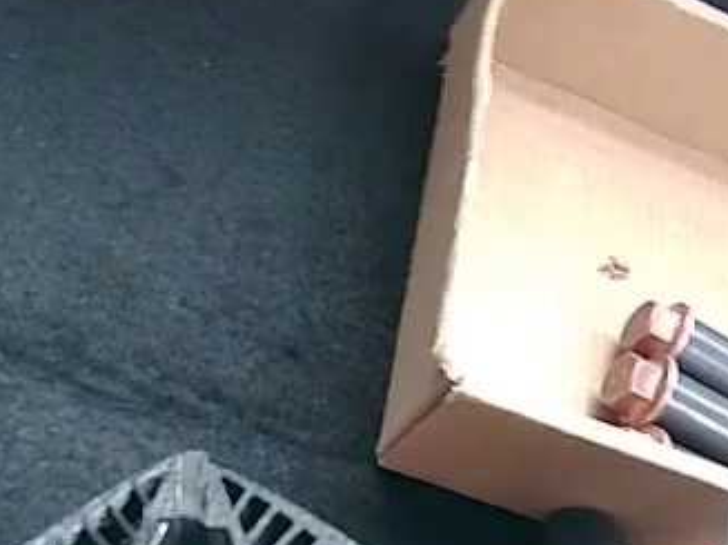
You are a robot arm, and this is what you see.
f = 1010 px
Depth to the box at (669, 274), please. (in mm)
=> Around 289 mm.
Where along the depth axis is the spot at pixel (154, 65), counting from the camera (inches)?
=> About 10.2 in.
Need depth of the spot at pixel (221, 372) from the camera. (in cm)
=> 21.6 cm.
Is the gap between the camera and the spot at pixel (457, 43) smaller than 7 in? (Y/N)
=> N.
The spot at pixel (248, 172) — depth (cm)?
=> Roughly 25.2 cm.
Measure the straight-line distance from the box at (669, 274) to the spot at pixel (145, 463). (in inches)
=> 6.4 in or so.
